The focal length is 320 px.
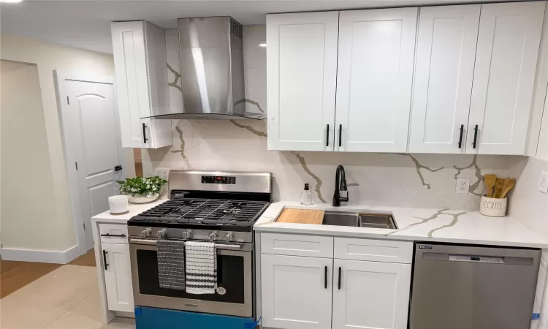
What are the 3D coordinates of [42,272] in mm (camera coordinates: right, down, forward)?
(-2387, 1109, 3314)

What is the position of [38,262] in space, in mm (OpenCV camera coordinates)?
(-2568, 1071, 3510)

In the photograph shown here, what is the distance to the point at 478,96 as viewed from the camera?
204 centimetres

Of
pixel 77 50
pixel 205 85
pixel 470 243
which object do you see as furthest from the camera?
pixel 77 50

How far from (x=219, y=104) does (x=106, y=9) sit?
928 mm

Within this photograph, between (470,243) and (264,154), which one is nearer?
(470,243)

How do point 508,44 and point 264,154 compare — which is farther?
point 264,154

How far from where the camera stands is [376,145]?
2.20 m

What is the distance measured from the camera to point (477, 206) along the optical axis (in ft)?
7.98

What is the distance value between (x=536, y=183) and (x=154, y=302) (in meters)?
2.64

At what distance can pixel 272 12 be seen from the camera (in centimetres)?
216

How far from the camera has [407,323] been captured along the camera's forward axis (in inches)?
81.6

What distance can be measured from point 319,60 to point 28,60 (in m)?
2.81

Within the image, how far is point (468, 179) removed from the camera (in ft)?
7.91

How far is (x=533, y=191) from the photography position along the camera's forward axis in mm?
2021

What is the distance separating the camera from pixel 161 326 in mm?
2297

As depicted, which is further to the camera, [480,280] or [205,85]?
[205,85]

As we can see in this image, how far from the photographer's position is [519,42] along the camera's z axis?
195 cm

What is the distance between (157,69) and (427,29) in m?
1.94

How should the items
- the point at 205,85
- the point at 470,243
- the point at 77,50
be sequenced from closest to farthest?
the point at 470,243, the point at 205,85, the point at 77,50

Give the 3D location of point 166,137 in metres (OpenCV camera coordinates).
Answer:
(-0.90, -0.22, 2.69)

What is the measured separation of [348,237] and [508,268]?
94 centimetres

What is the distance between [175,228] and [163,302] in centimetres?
57
